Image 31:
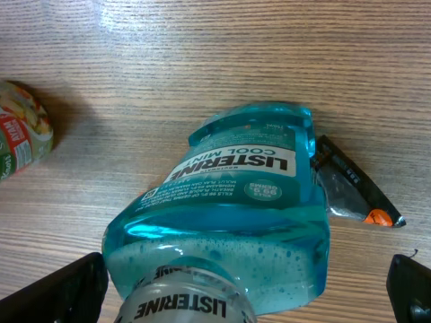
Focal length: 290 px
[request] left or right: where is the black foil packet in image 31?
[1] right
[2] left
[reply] 1
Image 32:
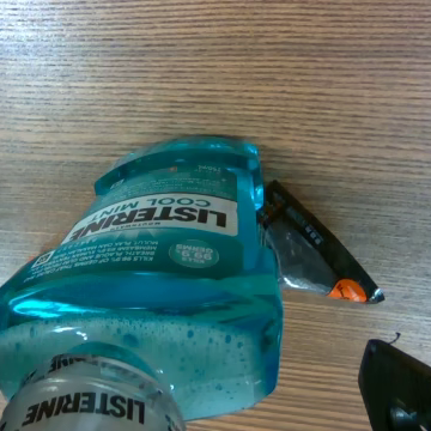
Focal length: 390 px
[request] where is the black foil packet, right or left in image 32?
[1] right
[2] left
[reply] 1
